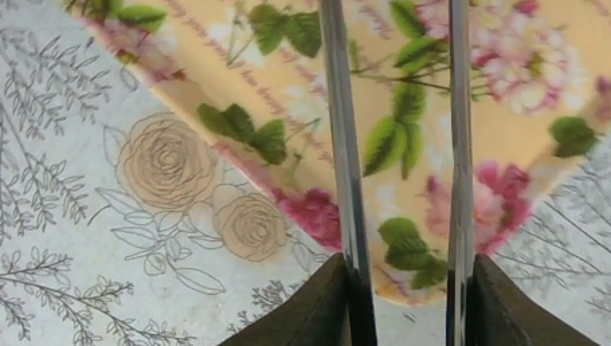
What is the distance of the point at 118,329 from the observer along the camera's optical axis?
247 mm

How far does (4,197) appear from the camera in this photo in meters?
0.251

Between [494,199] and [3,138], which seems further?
[3,138]

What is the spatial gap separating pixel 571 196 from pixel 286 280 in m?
0.120

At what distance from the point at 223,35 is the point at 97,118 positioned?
6.0cm

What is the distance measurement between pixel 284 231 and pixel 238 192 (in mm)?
24

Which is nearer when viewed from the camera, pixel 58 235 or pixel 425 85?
pixel 425 85

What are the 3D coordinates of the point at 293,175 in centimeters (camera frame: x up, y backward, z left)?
(-0.1, -23.2, 0.4)

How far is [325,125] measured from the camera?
230 mm

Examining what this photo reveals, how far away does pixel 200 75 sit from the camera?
236 mm

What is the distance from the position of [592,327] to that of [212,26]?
194 mm

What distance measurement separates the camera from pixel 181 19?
23.6cm

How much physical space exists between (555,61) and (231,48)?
12.6 centimetres

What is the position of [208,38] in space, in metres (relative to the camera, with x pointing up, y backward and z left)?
(0.051, -0.235, 0.035)

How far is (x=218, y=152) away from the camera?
222 millimetres

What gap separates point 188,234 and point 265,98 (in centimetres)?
6.2

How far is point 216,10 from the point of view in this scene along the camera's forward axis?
23.4cm

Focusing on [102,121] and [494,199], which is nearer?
[494,199]

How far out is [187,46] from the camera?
237 mm

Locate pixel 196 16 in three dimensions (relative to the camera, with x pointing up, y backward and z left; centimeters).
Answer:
(5.9, -23.5, 4.0)

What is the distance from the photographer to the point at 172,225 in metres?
0.243
